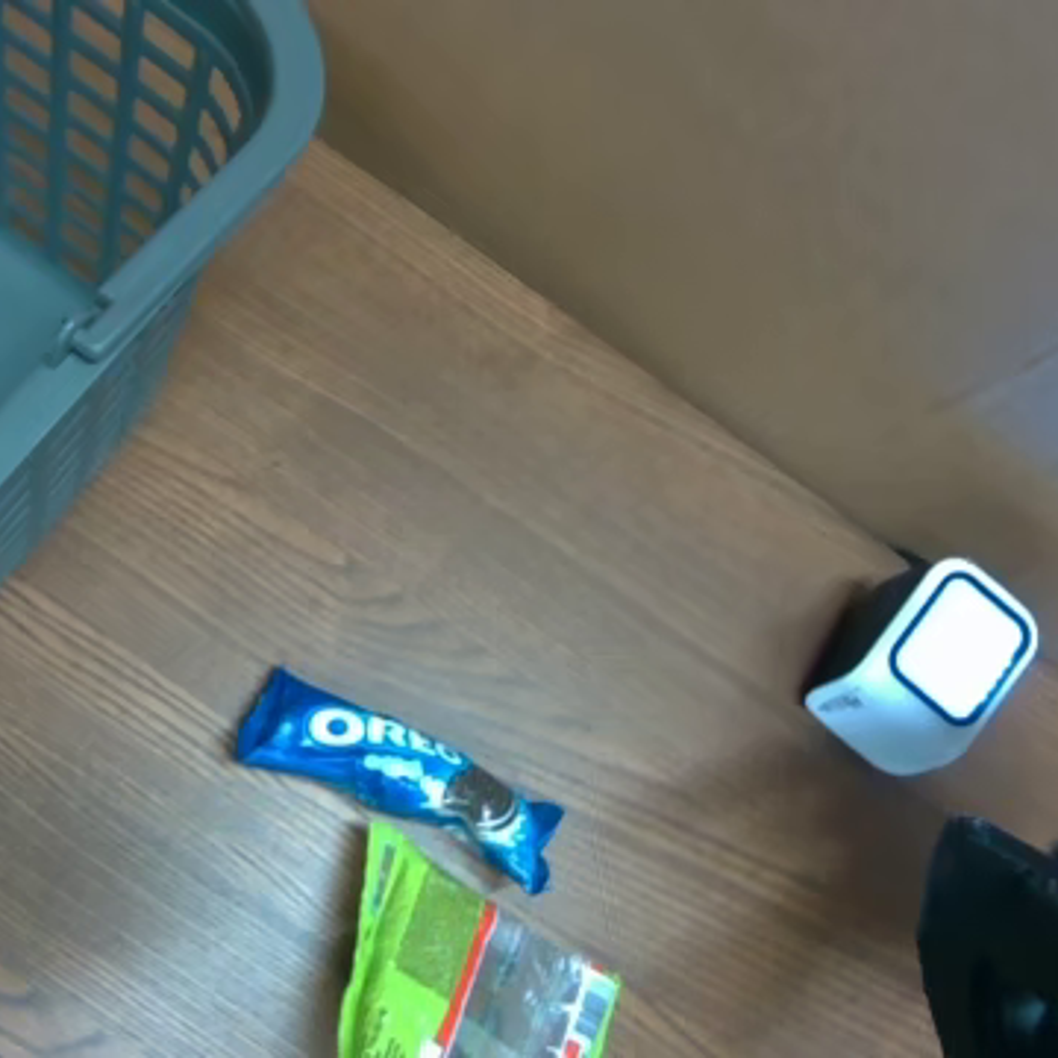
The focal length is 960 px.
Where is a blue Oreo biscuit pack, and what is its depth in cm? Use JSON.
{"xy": [315, 736], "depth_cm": 51.6}
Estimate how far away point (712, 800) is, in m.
0.611
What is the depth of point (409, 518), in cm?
60.9
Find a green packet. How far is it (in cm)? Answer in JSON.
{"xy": [471, 988], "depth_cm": 49.5}
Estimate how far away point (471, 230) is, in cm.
68.4
